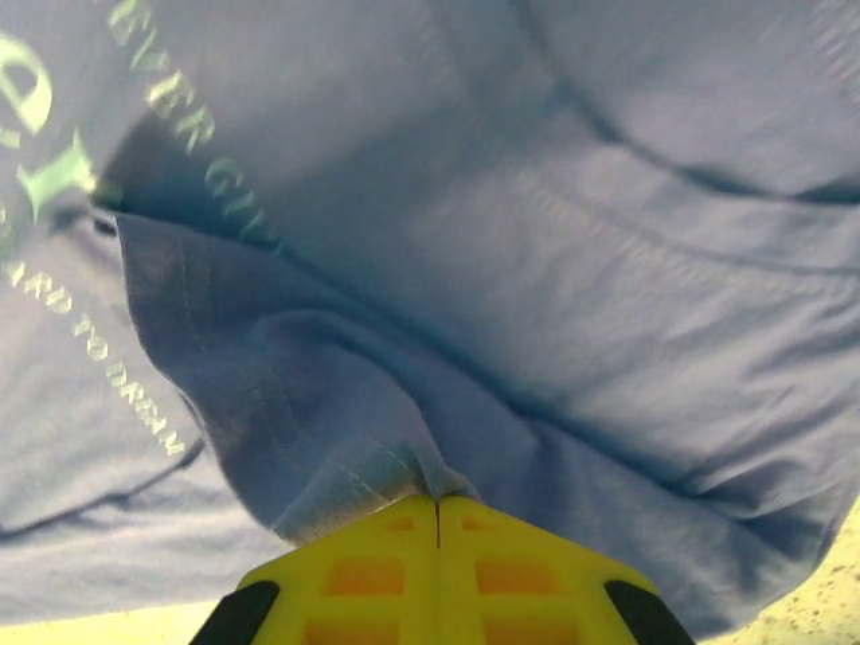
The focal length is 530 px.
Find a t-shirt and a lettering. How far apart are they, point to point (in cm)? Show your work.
T-shirt: pixel (344, 258), depth ≈ 15.8 cm
Lettering: pixel (31, 106), depth ≈ 15.0 cm
Gap in the image plane ≈ 9.9 cm
Depth gap = 15.8 - 15.0 = 0.8 cm
Straight-line distance = √(gap in the image plane² + depth gap²) = √(9.9² + 0.8²) = 9.9 cm
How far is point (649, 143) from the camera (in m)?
0.13
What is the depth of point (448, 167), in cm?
14.0
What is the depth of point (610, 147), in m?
0.13
